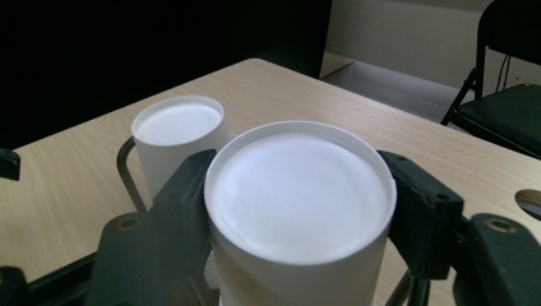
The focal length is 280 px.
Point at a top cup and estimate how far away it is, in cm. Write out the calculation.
Pixel: (299, 198)
Opposite edges: (208, 213), (393, 213)
Size in pixels = 393 − 208 = 185 px
Physical size ≈ 4.9 cm
Depth = focal length × physical size ÷ size in pixels = 280 × 4.9 ÷ 185 = 7.4 cm
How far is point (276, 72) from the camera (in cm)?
57.4
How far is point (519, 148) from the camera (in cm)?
74.2
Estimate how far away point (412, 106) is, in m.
1.62
